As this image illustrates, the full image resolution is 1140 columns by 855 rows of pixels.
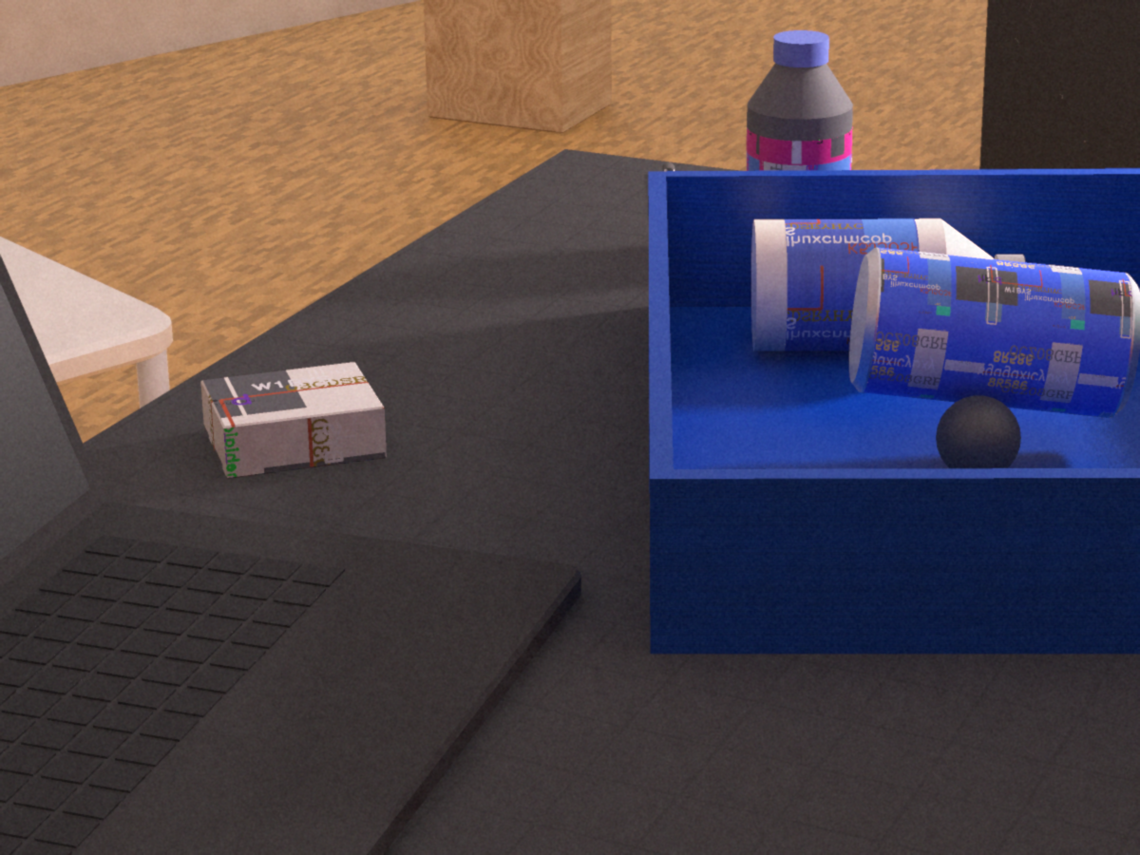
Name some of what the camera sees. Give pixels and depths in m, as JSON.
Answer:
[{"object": "ball", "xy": [978, 434], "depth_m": 1.157}, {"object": "box", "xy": [293, 420], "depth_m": 1.197}]

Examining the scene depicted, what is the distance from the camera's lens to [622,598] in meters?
1.080

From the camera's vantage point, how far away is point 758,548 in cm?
101.5

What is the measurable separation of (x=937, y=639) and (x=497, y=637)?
17.2 cm

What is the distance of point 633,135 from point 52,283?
2182mm

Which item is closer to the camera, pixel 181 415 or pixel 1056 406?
pixel 1056 406

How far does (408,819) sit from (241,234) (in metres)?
3.201

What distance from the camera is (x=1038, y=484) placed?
1002 mm

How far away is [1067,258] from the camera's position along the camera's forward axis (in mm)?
1378

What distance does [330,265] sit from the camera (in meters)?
3.913

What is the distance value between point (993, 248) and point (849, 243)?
0.116 metres

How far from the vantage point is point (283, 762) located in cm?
93.5

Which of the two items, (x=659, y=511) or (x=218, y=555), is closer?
(x=659, y=511)

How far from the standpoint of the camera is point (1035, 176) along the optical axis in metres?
1.361

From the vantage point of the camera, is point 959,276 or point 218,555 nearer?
point 218,555

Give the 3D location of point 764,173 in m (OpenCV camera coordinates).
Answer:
(0.101, -0.132, 1.369)

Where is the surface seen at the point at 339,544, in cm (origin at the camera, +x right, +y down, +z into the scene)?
(-9.6, 4.9, 110.3)

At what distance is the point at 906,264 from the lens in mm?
1173
